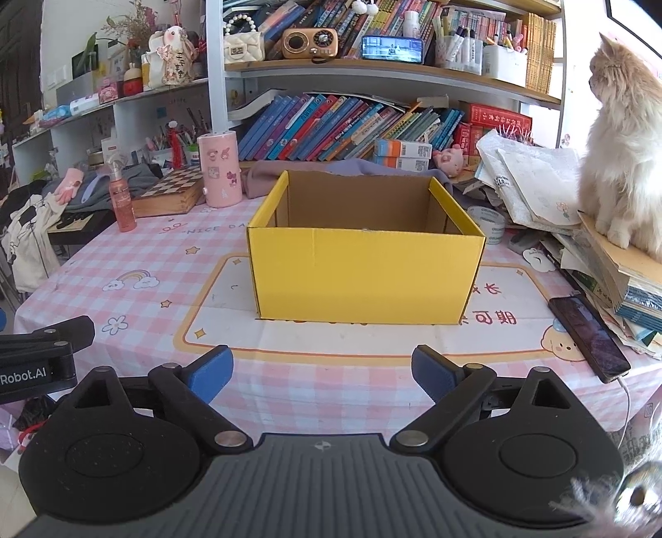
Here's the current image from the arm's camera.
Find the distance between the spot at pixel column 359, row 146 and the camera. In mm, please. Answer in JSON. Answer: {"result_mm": 797}
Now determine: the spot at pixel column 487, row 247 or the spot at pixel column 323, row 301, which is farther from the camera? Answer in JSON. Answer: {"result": "spot at pixel column 487, row 247"}
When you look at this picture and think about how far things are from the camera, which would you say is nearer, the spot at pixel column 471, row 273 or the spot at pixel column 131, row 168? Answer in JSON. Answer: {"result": "spot at pixel column 471, row 273"}
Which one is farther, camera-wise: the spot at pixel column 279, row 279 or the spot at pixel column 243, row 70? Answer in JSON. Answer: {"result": "spot at pixel column 243, row 70"}
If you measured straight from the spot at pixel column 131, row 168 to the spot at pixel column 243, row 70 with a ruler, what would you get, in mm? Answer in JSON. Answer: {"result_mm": 427}
